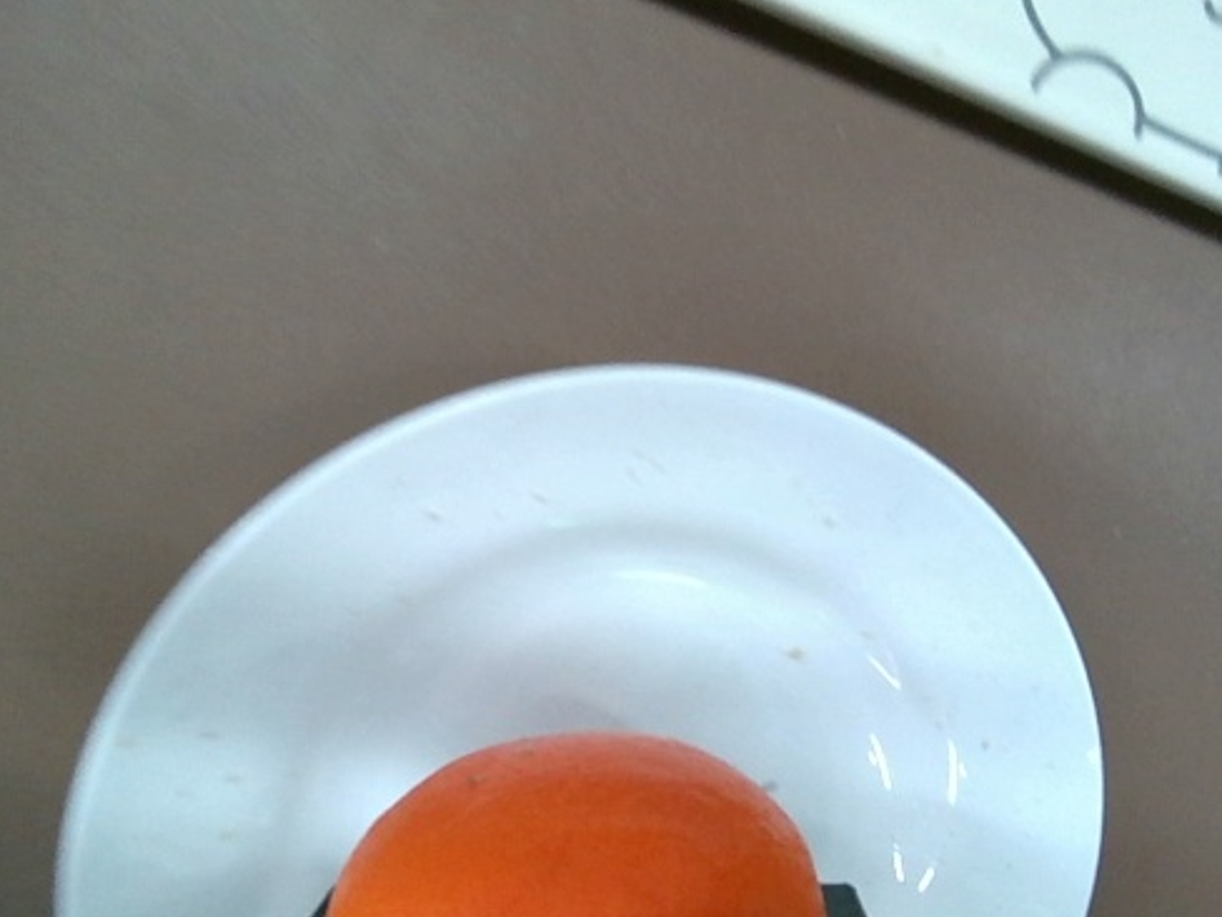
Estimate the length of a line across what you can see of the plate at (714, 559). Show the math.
Actual span ≈ 20.5 cm
Edge pixels: (96, 720), (1090, 699)
Span in the image = sqrt((1090 - 96)^2 + (720 - 699)^2) = 994 px
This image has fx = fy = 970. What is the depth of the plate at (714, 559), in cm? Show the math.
Distance from the camera = focal length * actual span / span in the image = 970 * 20.5 / 994 = 20.0 cm
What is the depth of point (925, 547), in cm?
20.5
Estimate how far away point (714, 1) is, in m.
0.202
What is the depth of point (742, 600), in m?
0.215
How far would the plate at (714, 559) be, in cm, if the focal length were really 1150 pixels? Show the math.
Distance from the camera = focal length * actual span / span in the image = 1150 * 20.5 / 994 = 23.7 cm
